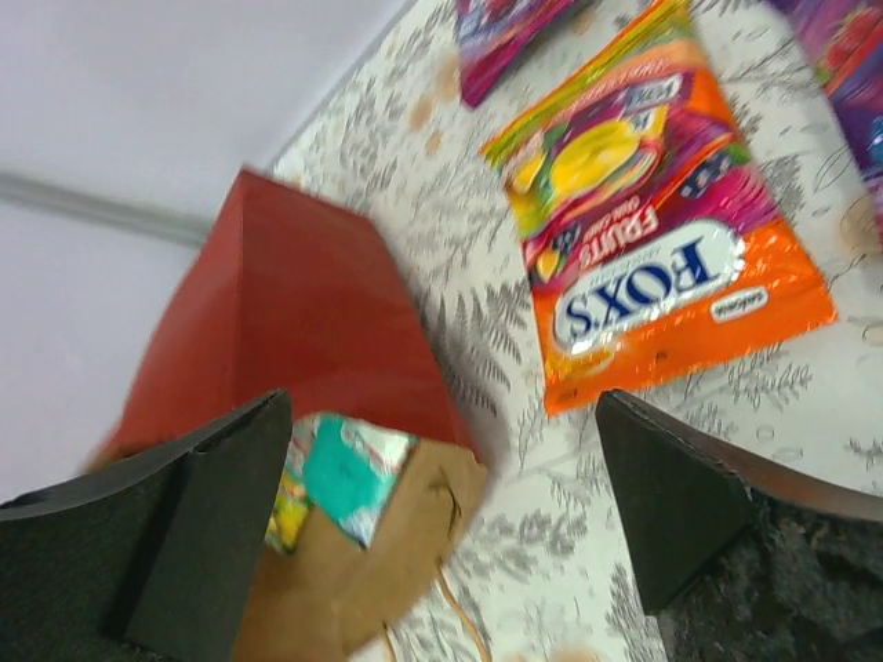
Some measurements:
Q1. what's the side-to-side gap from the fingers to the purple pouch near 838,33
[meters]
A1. 0.150 meters right

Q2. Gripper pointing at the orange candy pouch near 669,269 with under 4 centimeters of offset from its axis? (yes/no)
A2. no

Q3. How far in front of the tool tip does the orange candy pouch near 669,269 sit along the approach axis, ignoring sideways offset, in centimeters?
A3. around 9.8 centimeters

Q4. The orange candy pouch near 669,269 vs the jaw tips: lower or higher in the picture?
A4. higher

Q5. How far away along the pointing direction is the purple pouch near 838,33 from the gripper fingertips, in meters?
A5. around 0.140 meters

